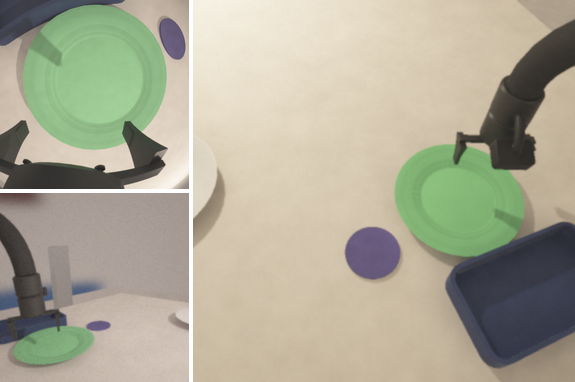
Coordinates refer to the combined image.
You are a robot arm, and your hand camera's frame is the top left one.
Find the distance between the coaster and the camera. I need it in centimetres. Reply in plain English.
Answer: Seen from the camera, the coaster lies at a depth of 12.8 centimeters.
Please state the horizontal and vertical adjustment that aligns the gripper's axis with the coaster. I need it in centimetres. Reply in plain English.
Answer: The in-plane displacement between the gripper axis and the coaster amounts to 18.6 centimeters to the right and 12.9 centimeters up.
